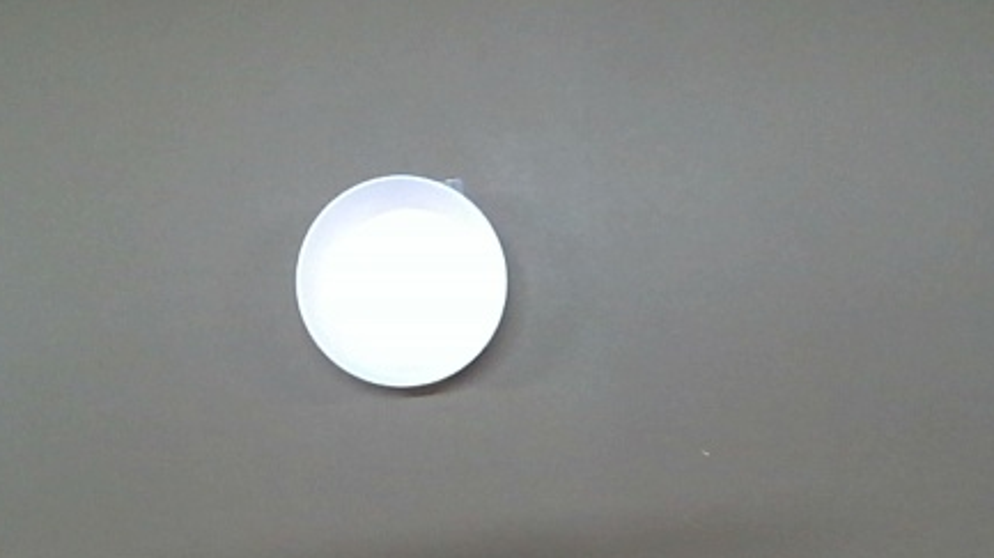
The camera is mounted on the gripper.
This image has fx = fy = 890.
Width of the white bowl near <402, 267> please. Answer in a sentence.

From the image, the width of the white bowl near <402, 267> is estimated at 12.5 cm.

Where along the depth axis is the white bowl near <402, 267>, counting from the camera? Answer in a sentence.

The camera's distance to the white bowl near <402, 267> comes out to 54.3 cm.

